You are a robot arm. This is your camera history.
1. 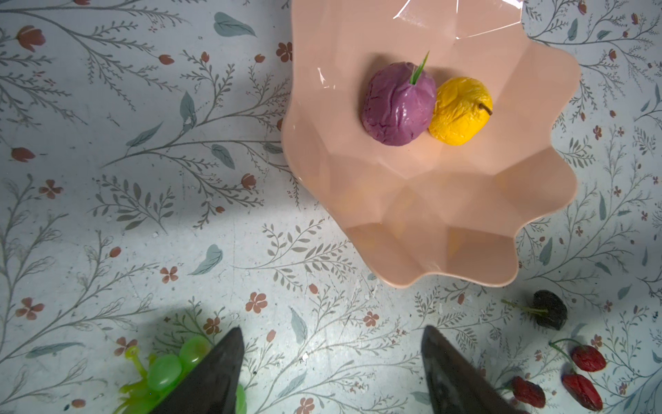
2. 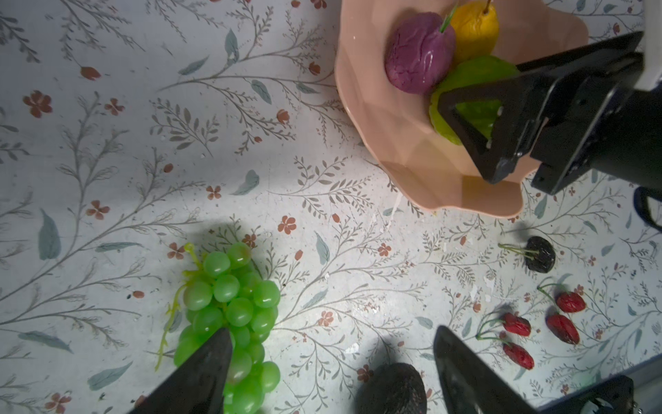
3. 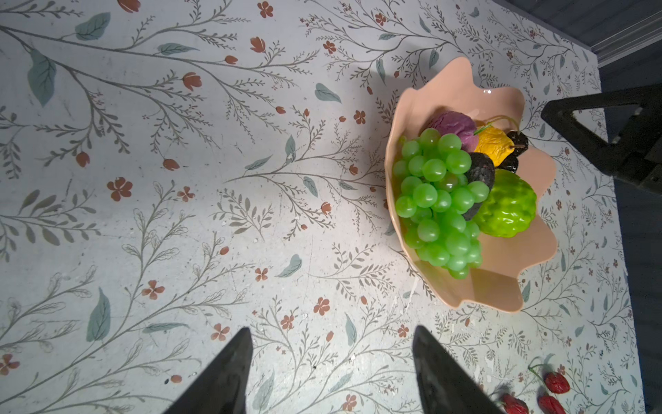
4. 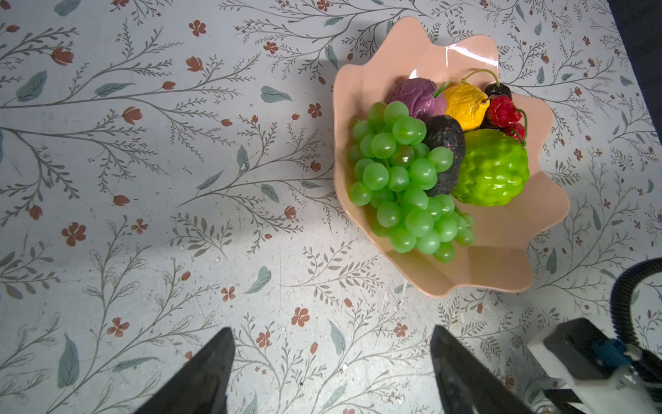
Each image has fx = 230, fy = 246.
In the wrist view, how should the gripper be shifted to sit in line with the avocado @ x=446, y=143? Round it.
Right by 0.09 m and up by 0.05 m
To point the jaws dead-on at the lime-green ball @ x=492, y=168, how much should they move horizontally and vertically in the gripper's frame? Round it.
Right by 0.14 m and up by 0.02 m
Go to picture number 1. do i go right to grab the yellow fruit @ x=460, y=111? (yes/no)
Yes
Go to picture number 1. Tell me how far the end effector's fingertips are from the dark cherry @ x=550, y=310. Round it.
0.27 m
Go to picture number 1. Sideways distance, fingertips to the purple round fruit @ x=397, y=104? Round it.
Right by 0.05 m
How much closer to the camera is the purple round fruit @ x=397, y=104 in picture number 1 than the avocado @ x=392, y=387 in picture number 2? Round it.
0.05 m
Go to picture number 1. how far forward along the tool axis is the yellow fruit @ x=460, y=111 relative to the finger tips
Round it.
0.14 m
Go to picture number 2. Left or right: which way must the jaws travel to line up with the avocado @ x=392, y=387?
Right
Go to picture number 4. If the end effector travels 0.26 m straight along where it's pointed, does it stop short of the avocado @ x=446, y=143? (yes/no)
No
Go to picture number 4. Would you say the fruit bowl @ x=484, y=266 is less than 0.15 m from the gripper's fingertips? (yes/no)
No
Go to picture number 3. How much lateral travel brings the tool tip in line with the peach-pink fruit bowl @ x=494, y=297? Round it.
Right by 0.17 m
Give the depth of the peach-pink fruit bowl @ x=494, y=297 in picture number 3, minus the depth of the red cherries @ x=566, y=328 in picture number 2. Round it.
-0.05 m
